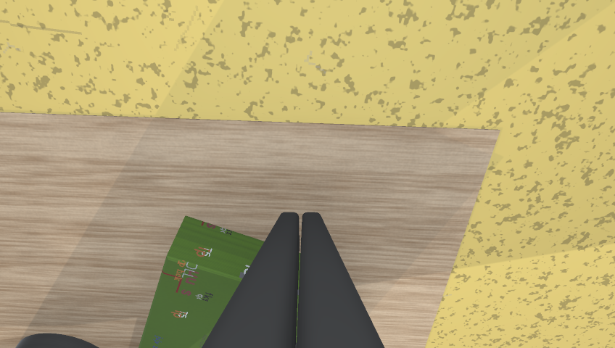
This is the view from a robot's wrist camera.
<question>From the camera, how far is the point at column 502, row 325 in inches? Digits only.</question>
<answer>6.2</answer>
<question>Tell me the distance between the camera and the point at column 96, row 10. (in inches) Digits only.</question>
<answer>3.6</answer>
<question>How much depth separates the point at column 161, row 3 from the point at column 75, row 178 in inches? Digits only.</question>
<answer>1.2</answer>
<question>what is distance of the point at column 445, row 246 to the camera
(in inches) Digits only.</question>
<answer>5.2</answer>
